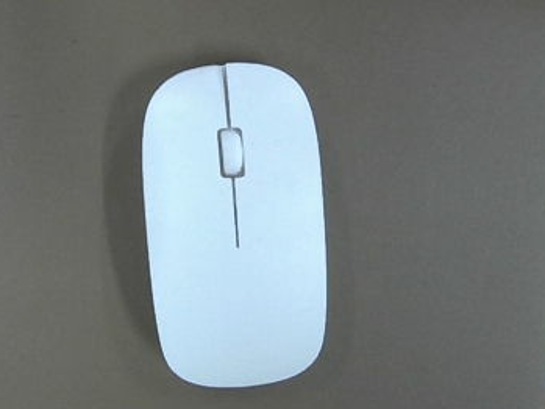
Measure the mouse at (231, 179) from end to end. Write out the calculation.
Actual span ≈ 11.1 cm
Endpoints: (224, 65), (245, 385)
Apparent span = sqrt((245 - 224)^2 + (385 - 65)^2) = 321 px
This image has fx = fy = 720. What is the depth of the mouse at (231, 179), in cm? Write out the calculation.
Distance from the camera = focal length * actual span / apparent span = 720 * 11.1 / 321 = 24.9 cm
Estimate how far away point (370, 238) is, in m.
0.26
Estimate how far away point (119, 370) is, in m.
0.27
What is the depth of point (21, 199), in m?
0.25
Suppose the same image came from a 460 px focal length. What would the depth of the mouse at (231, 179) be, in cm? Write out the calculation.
Distance from the camera = focal length * actual span / apparent span = 460 * 11.1 / 321 = 15.9 cm
